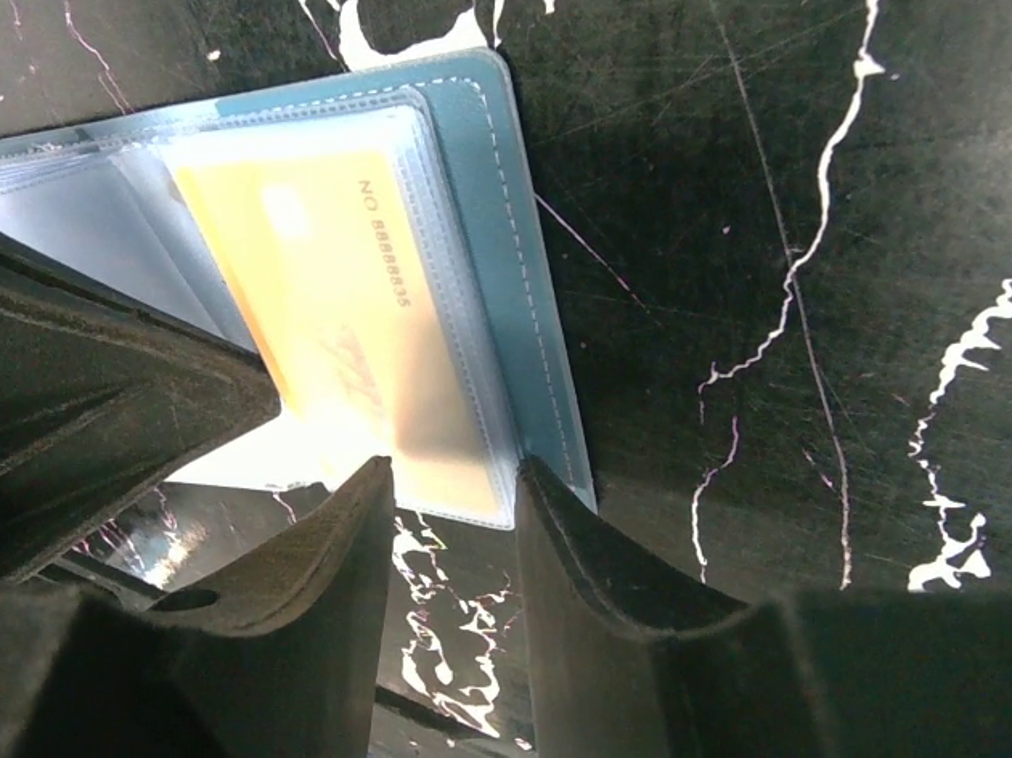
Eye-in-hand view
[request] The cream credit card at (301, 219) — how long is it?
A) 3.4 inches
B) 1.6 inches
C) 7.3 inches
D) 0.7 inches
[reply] A
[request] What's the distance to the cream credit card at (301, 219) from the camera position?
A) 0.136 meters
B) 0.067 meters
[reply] A
